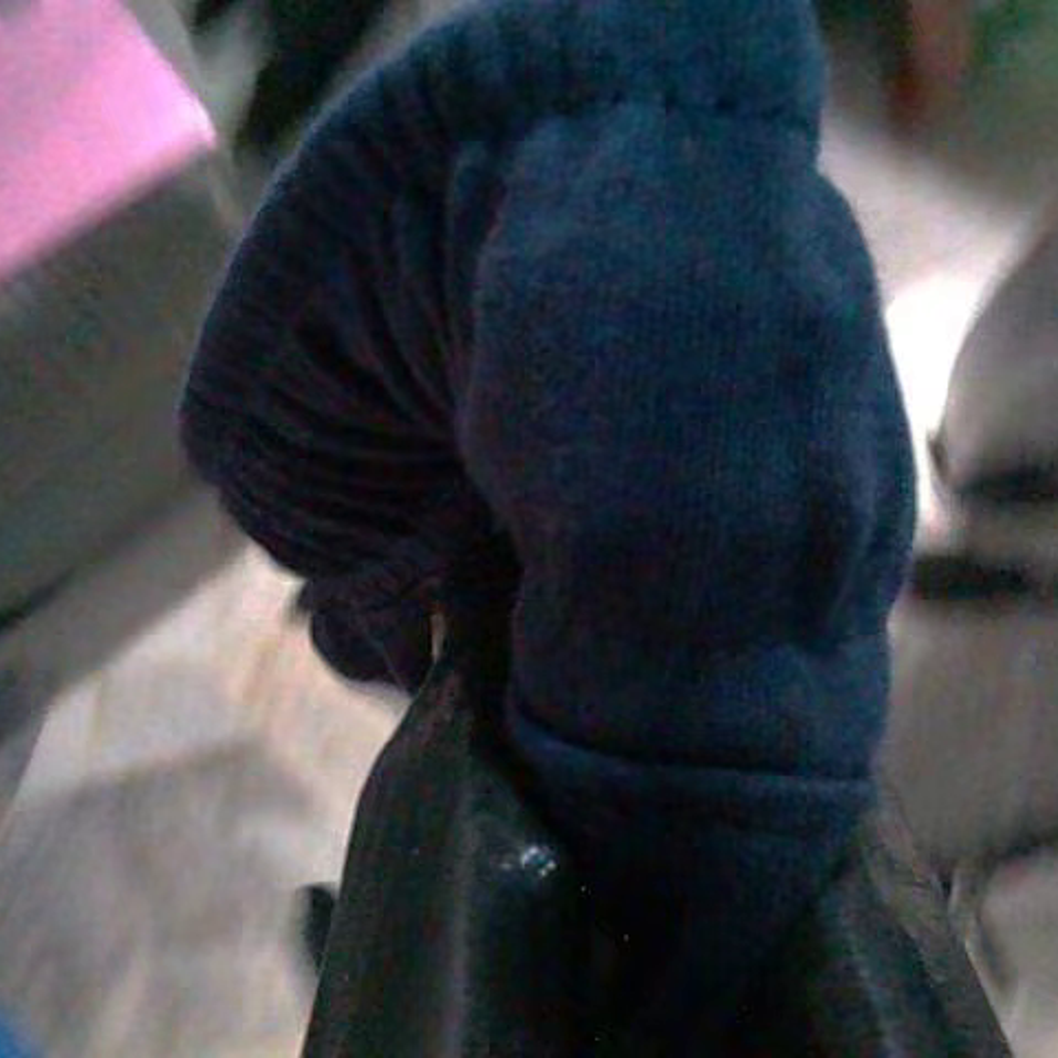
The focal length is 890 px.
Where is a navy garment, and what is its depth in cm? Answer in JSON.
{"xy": [547, 309], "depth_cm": 5.9}
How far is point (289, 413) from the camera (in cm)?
9.3
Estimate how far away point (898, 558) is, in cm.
6.5
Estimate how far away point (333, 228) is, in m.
0.08
